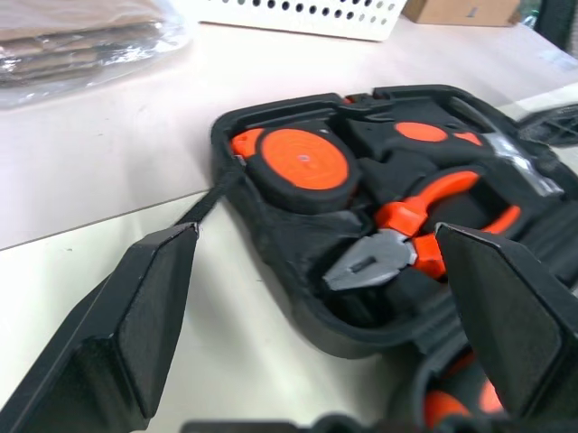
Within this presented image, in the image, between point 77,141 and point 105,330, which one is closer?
point 105,330

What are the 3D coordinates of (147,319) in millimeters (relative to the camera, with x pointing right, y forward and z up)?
(-27, 69, -20)

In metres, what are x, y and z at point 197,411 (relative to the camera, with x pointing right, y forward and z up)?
(-0.031, 0.122, -0.067)

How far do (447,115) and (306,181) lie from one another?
0.158 m

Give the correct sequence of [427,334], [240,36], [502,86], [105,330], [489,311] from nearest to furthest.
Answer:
1. [105,330]
2. [489,311]
3. [427,334]
4. [240,36]
5. [502,86]

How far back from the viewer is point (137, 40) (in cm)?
22.2

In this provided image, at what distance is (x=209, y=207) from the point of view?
161mm

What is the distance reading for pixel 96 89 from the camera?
220mm

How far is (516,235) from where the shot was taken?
0.194m

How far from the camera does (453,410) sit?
0.121 metres

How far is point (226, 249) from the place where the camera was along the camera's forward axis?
0.539ft

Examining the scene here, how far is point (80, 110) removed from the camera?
0.206 meters

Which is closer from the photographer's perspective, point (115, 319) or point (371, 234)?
point (115, 319)

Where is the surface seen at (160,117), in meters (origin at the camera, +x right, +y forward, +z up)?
(-0.079, 0.219, 0.062)

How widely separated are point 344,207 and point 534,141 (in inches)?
7.31

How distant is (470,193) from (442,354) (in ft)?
0.394

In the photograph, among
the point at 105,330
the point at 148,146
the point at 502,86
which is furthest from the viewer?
the point at 502,86

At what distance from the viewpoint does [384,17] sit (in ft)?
1.167

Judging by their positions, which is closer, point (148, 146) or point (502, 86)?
point (148, 146)

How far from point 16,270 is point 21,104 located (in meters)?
0.097

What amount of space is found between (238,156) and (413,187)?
95 mm

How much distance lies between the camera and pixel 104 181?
0.177 m

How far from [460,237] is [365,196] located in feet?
0.307
